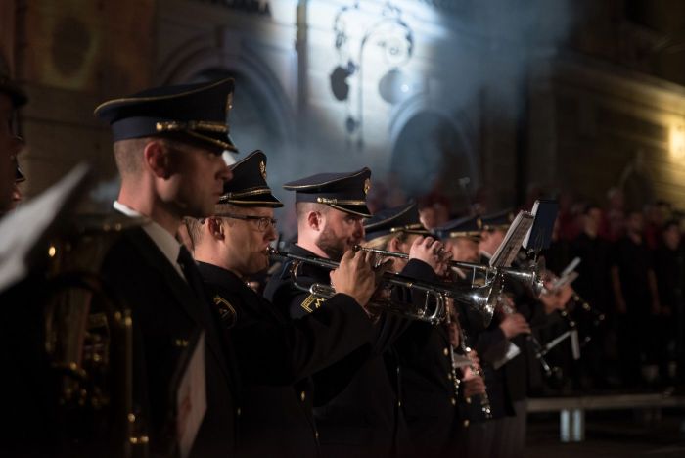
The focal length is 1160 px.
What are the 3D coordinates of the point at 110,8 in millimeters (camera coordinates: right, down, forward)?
(-2458, -2334, 12219)

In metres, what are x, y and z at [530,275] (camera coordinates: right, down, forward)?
(1.06, 0.26, 6.50)

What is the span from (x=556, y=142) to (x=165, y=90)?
18238 millimetres

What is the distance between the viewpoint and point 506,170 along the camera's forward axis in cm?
2008

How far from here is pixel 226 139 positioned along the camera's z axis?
332 centimetres

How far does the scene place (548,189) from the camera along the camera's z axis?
16.5 metres

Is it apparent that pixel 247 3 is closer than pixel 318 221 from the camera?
No

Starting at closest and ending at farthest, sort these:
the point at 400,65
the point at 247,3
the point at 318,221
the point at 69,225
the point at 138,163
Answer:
1. the point at 69,225
2. the point at 138,163
3. the point at 318,221
4. the point at 247,3
5. the point at 400,65

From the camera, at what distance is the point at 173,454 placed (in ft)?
8.93

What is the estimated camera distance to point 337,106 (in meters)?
15.9

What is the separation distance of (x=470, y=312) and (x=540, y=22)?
1374 cm

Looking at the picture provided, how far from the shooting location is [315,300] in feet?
16.5

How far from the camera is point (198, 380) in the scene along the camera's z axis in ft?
9.09

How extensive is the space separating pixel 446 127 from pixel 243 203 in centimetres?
1460

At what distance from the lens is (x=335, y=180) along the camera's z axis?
564 cm

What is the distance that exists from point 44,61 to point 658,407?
7.97m

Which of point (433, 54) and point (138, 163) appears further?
point (433, 54)

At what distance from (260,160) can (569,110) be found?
17284 millimetres

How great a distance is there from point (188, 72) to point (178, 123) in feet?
34.5

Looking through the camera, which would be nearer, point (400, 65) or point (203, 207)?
point (203, 207)

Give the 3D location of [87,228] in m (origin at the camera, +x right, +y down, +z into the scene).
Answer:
(-0.57, 0.00, 2.58)

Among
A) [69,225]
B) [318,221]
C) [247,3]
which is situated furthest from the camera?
[247,3]

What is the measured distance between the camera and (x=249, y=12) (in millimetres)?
14352
